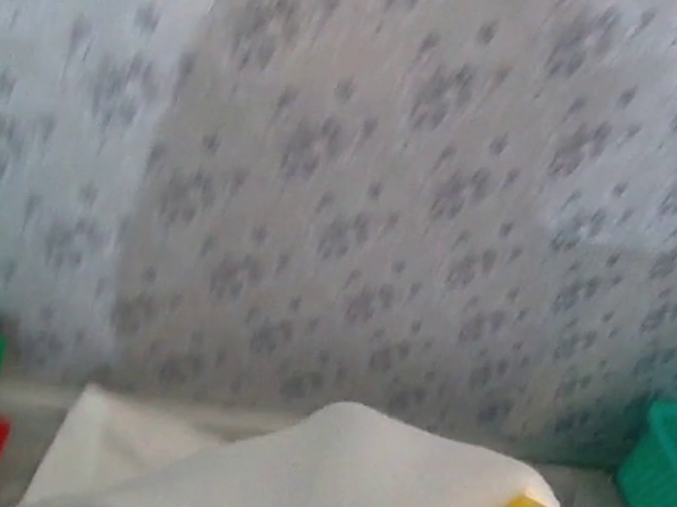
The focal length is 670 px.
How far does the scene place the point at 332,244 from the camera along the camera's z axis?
0.484 m

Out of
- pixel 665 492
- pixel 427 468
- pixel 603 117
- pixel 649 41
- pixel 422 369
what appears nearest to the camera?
pixel 427 468

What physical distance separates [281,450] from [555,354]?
61.2 cm

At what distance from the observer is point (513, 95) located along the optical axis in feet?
1.334

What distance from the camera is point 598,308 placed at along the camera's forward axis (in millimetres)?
603

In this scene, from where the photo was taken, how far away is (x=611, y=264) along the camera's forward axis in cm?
55.4

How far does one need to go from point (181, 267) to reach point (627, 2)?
13.19 inches

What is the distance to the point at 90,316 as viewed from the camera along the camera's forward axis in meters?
0.506

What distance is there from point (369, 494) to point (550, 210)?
449 mm

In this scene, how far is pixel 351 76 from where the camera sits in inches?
14.96

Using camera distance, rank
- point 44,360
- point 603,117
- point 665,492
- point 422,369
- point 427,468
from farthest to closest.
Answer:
1. point 665,492
2. point 422,369
3. point 44,360
4. point 603,117
5. point 427,468

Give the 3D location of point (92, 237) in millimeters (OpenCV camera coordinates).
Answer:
(-164, -11, 445)

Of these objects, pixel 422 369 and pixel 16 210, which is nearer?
pixel 16 210

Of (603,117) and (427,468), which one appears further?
(603,117)

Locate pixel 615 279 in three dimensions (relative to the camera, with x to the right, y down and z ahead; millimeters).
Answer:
(240, 23, 572)

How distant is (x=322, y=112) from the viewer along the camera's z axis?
0.396 m

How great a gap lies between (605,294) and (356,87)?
13.08 inches

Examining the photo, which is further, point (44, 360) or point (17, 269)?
point (44, 360)

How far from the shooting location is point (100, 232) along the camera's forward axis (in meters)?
0.442

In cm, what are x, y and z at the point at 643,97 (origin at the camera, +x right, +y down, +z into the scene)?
(19.8, -10.2, 42.4)

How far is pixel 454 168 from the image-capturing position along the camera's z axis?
0.445 metres

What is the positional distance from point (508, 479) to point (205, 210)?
1.256 ft

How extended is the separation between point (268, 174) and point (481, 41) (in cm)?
15.4
